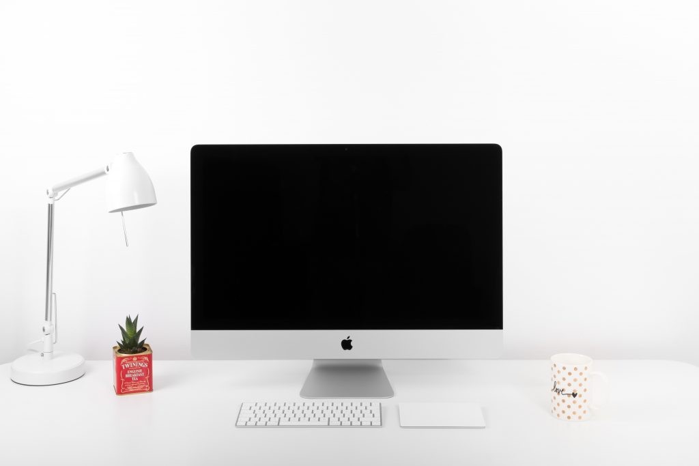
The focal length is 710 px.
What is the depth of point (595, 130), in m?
1.678
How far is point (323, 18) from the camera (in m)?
1.660
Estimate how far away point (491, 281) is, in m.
1.440
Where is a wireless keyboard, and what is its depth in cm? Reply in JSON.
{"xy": [310, 413], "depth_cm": 131.3}
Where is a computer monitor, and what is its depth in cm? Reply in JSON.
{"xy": [346, 257], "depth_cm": 143.9}
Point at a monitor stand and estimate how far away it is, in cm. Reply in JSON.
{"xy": [347, 379], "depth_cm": 147.5}
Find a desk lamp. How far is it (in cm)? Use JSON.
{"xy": [119, 200], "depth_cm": 139.0}
